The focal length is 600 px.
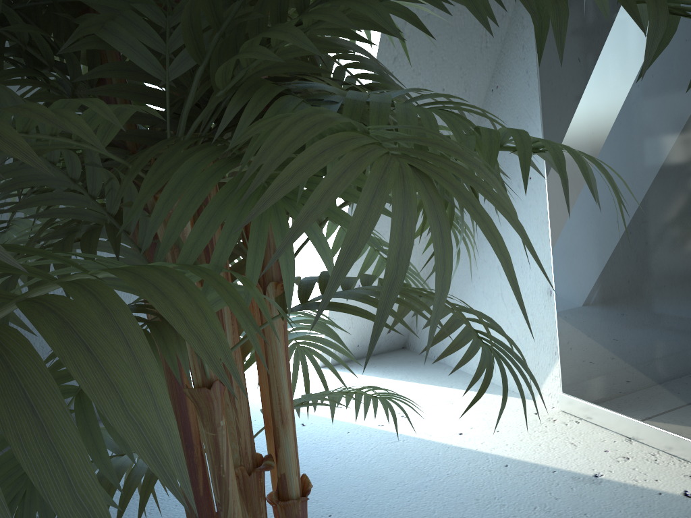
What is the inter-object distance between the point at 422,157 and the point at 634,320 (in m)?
1.54

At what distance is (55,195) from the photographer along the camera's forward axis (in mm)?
481

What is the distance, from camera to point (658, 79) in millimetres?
1415

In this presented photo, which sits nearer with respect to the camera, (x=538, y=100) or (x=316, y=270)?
(x=538, y=100)

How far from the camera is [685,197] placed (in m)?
1.40

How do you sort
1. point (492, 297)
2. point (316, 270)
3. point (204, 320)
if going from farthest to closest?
1. point (316, 270)
2. point (492, 297)
3. point (204, 320)

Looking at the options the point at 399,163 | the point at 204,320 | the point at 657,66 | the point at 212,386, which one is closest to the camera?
the point at 399,163

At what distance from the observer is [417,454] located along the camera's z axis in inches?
67.0

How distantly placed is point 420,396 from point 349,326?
19.9 inches

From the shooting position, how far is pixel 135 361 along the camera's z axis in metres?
0.22

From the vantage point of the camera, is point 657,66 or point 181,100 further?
point 657,66

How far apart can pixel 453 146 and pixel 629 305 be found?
59.8 inches

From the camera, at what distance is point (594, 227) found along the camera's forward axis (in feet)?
5.45

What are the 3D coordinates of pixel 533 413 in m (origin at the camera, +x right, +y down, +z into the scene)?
(0.60, 0.49, 1.90)

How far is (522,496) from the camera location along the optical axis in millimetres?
1418

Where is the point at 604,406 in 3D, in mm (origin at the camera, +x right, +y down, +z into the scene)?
(746, 425, 1725)

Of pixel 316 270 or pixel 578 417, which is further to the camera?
pixel 316 270

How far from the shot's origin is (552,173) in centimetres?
178

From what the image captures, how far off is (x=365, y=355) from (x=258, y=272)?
7.93 ft

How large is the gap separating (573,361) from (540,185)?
54 cm

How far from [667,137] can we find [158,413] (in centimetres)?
150

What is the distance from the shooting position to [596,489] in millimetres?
1414

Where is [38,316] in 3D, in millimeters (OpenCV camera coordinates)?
(-107, 20, 209)
